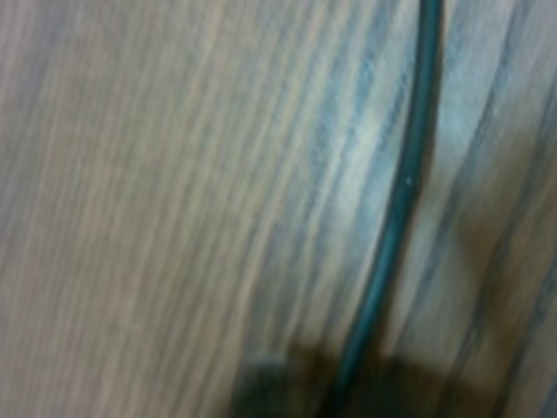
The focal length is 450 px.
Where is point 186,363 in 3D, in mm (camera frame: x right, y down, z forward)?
(-24, 41, 120)

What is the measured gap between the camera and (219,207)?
4.45 inches

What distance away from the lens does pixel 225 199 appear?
11.2cm

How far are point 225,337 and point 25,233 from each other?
0.247 ft

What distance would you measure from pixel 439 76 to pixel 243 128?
0.047 metres

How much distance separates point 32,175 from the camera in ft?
0.470

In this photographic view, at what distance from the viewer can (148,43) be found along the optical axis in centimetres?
12.1

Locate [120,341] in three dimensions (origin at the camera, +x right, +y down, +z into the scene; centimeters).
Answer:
(-4.4, 3.7, 13.0)

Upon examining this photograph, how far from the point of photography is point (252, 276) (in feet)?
0.360

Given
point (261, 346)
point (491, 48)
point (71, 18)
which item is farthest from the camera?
point (71, 18)

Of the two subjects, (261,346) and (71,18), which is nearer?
(261,346)

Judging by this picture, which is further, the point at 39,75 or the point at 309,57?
the point at 39,75

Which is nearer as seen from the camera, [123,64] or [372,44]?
[372,44]

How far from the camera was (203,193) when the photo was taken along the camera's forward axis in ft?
0.378

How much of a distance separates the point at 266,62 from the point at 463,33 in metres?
0.044

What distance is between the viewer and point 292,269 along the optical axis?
10.5cm

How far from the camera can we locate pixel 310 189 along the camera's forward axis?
102mm

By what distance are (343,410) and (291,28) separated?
88mm

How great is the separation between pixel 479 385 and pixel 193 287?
0.235 feet

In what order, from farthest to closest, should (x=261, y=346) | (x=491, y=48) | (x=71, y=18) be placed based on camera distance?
(x=71, y=18) → (x=261, y=346) → (x=491, y=48)

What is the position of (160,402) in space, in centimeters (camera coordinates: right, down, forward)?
(-3.2, 5.3, 12.5)

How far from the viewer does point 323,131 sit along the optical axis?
0.328ft
